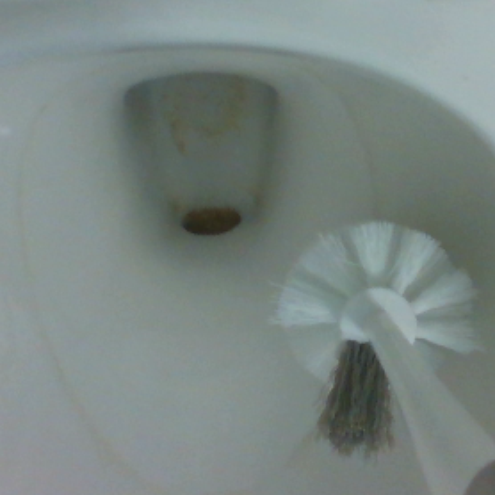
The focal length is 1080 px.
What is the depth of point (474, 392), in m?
0.40
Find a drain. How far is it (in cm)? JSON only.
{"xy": [218, 219], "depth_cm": 57.5}
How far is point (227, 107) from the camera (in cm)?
57.5
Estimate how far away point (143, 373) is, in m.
0.52
